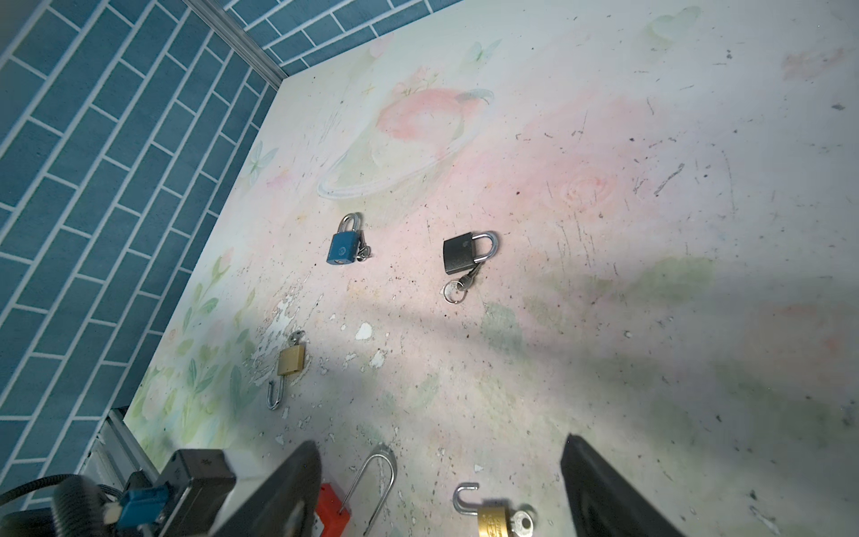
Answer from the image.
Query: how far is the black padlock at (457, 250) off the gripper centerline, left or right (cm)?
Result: right: 2.2 cm
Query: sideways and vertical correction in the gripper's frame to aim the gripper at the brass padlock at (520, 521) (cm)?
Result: right: 5.5 cm / down: 13.0 cm
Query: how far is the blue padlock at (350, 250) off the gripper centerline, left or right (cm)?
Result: left: 9.7 cm
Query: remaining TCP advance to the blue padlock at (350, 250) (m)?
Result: roughly 0.270 m
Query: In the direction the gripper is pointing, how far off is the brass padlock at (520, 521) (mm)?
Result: roughly 47 mm
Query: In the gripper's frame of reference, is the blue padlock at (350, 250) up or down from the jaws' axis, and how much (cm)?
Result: down: 4.2 cm
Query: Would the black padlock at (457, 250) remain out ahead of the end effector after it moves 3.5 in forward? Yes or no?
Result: yes
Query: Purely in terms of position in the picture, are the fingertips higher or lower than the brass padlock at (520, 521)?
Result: higher
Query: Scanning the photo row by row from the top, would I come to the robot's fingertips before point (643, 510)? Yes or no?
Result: yes
